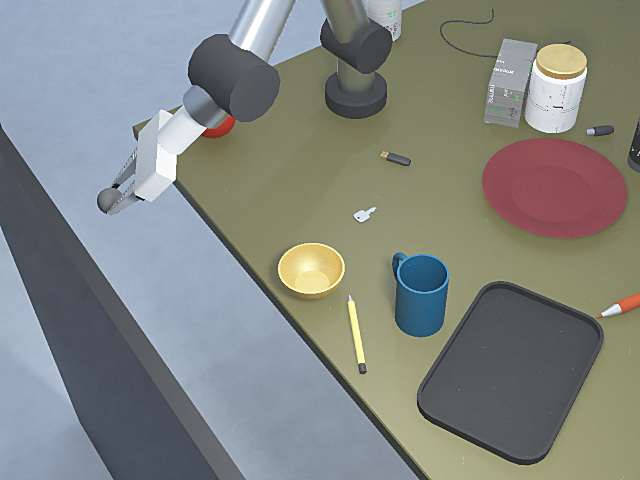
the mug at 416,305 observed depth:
1.27 meters.
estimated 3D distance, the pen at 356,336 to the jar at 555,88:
0.54 meters.
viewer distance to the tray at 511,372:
1.27 meters.
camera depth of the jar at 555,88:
1.52 meters.
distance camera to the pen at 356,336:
1.31 meters.
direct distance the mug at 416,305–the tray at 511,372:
0.16 meters.
